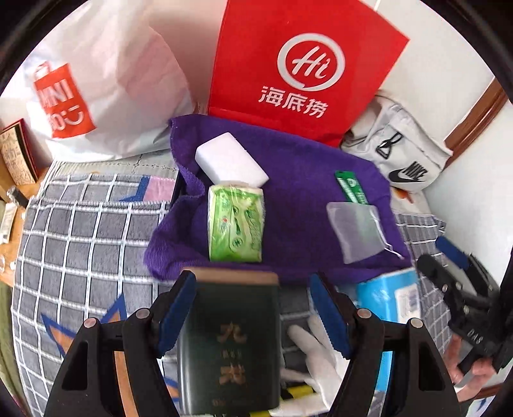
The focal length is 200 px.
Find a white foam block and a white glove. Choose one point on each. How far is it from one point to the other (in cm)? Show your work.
White foam block: pixel (231, 160), depth ~ 21.6 cm
White glove: pixel (321, 346), depth ~ 16.3 cm
Difference across the image ~ 21.7 cm
Depth difference = 21.6 - 16.3 = 5.3 cm
Distance = sqrt(difference across the image**2 + depth difference**2) = sqrt(21.7**2 + 5.3**2) = 22.3 cm
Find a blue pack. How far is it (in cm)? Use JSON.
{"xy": [391, 295], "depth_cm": 17.8}
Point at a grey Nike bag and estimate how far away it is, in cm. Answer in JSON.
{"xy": [401, 154], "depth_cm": 28.7}
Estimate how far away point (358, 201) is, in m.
0.293
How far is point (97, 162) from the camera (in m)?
0.205
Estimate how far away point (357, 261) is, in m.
0.246
